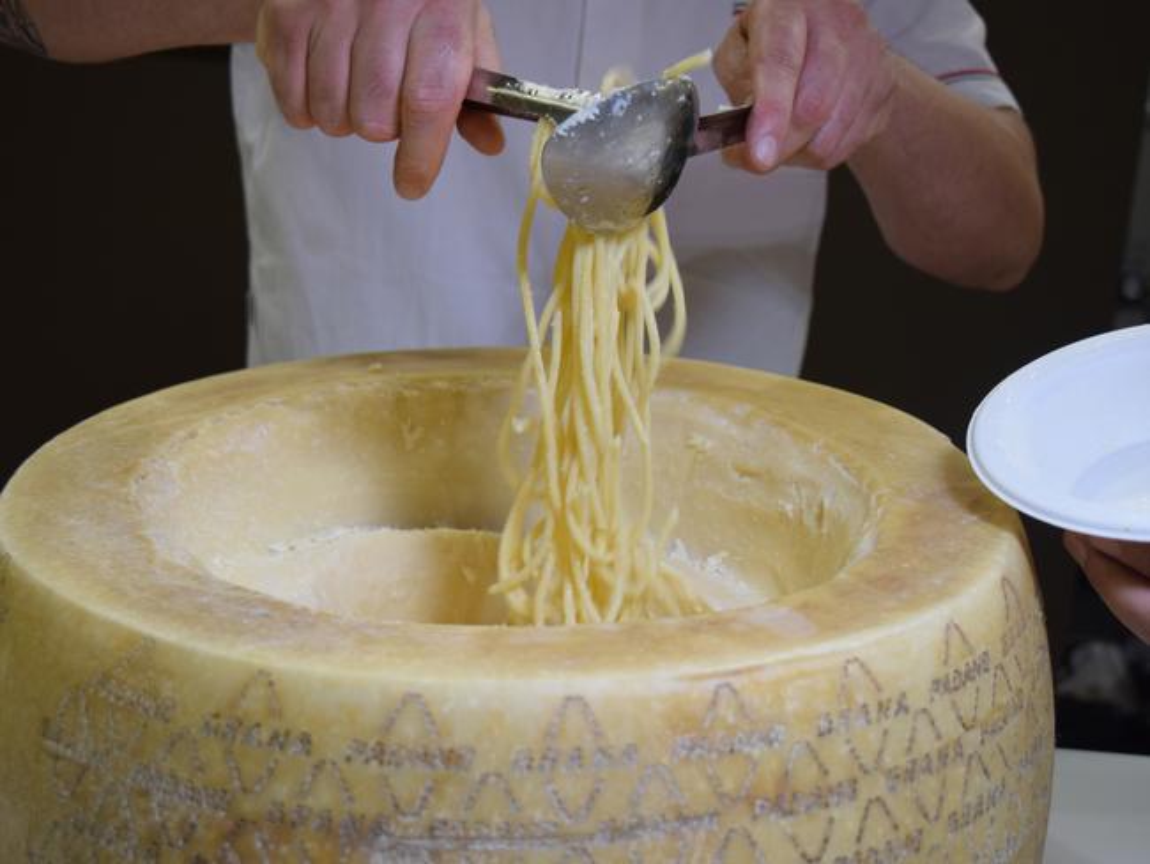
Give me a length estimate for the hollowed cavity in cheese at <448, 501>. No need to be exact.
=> ~12 inches
